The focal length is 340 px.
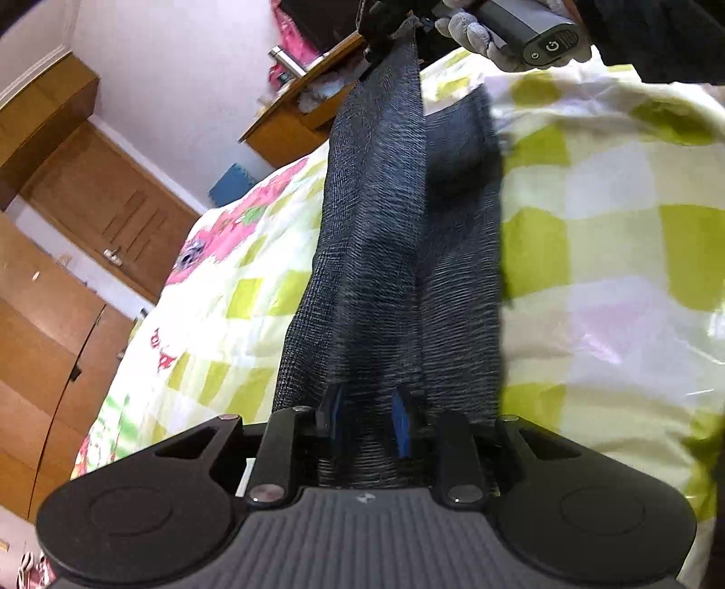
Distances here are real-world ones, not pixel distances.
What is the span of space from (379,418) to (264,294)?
0.250m

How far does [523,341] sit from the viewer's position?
0.434ft

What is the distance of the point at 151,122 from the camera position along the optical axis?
6.382ft

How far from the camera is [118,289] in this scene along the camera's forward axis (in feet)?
7.109

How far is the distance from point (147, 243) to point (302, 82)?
2109mm

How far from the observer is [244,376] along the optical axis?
0.308 m

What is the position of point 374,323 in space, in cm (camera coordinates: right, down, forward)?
(0.5, 0.5, 17.4)

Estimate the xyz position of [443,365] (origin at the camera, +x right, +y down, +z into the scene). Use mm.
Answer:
(36, 24, 152)

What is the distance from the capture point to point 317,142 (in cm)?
125.4

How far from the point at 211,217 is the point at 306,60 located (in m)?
0.812

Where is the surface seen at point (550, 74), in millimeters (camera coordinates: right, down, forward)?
(182, -236, 230)

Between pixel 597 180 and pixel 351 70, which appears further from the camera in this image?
pixel 351 70

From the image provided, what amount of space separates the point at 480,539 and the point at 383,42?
320 mm

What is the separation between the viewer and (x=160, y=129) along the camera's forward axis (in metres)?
2.004

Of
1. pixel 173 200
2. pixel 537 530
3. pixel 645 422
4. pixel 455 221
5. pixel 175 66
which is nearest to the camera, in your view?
pixel 537 530

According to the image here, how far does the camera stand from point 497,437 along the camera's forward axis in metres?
0.089

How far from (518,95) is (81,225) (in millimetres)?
2994

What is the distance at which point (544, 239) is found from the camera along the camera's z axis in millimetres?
153

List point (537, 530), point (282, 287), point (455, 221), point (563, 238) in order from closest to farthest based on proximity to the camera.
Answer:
point (537, 530) → point (563, 238) → point (455, 221) → point (282, 287)

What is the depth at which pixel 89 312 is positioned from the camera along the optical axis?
63.17 inches

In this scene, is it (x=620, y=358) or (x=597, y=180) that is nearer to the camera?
(x=620, y=358)

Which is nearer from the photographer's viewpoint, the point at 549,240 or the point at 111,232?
the point at 549,240

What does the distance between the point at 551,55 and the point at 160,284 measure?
9.593 feet
